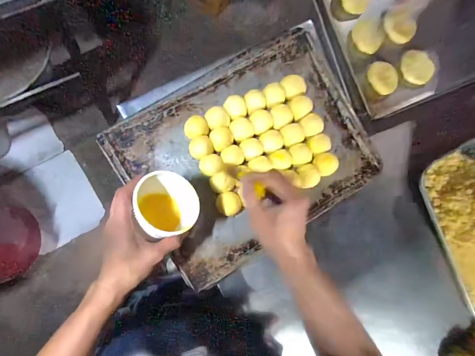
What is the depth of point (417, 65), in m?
0.572
